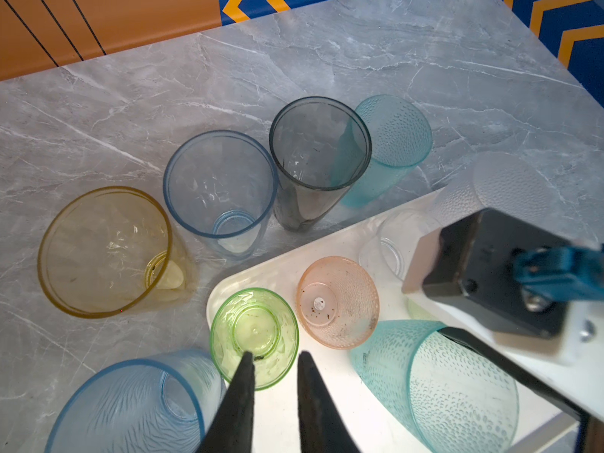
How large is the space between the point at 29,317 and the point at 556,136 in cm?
76.0

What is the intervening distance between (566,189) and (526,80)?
0.195 m

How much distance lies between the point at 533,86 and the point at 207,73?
552 mm

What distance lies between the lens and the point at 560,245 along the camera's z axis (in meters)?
0.101

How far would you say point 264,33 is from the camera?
1.389 ft

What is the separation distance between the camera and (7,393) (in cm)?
22.8

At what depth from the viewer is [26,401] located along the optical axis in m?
0.229

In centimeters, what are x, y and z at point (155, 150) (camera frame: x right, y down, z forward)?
(-20.2, -9.7, 32.9)

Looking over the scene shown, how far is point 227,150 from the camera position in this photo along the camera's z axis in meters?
0.205

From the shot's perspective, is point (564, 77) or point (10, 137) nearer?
point (10, 137)

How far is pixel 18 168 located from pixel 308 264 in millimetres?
390

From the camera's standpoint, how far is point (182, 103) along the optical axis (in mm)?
358

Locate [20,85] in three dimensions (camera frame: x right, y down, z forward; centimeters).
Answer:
(-40.9, -19.2, 32.5)

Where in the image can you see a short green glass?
(255, 337)

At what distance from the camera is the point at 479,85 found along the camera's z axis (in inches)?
18.02

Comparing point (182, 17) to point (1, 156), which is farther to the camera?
point (182, 17)

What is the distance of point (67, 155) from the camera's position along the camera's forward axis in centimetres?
30.7

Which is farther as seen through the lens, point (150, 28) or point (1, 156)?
point (150, 28)
